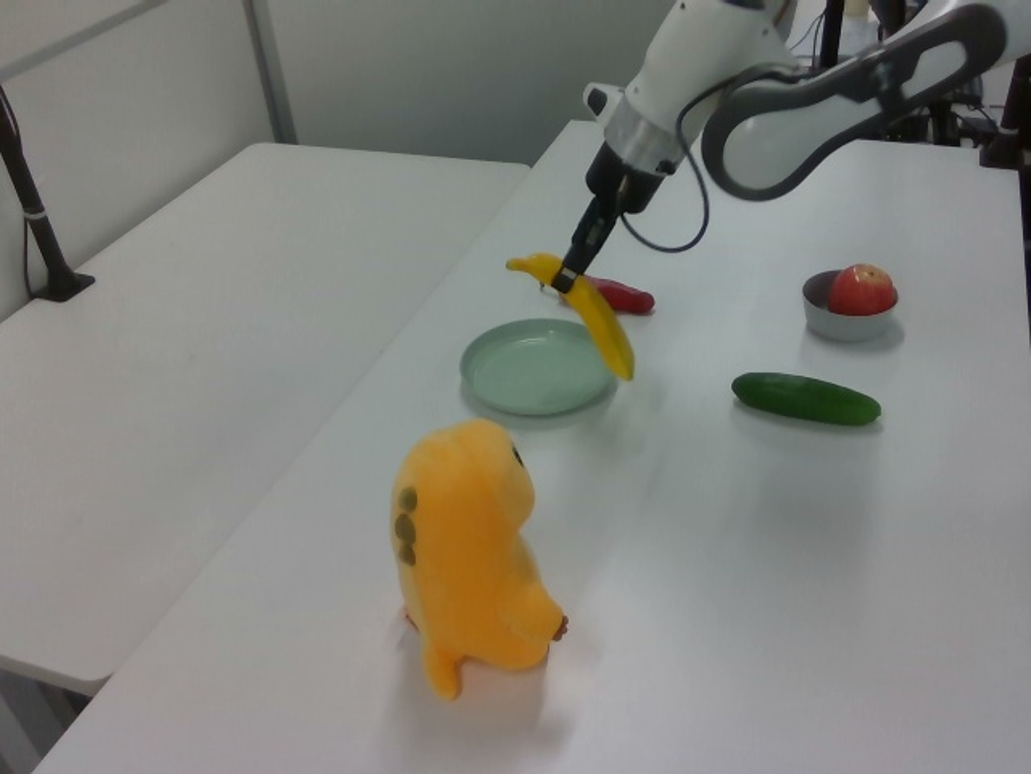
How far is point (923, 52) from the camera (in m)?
0.81
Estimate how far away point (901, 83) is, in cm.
82.2
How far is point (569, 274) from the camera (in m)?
1.10
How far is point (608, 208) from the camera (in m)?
1.03
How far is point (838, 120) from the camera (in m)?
0.84
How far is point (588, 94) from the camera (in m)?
1.03
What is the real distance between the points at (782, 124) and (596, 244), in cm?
24.1
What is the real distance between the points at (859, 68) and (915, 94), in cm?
5.3
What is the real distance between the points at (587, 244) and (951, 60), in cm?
37.7
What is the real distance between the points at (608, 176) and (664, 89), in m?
0.11
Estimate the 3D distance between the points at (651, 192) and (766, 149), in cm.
18.4
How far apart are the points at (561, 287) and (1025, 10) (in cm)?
51.4
